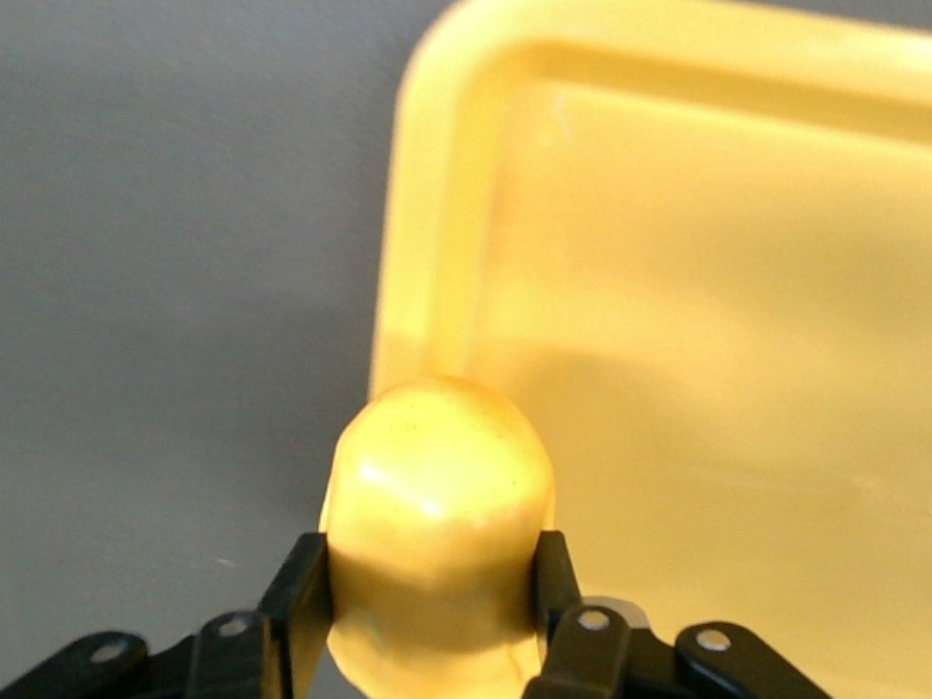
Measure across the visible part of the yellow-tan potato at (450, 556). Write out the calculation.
Actual size ≈ 4.6 cm
Edges: (327, 548), (532, 562)
Apparent size = √((532 - 327)² + (562 - 548)²) = 205 px
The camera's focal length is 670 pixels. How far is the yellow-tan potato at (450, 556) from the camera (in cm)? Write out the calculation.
Depth = focal length · actual size / apparent size = 670 · 4.6 / 205 = 15.0 cm
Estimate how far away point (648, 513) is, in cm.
23.6
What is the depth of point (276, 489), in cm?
26.0
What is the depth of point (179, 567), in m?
0.284
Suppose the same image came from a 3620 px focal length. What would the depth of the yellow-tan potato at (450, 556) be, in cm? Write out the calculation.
Depth = focal length · actual size / apparent size = 3620 · 4.6 / 205 = 81.2 cm
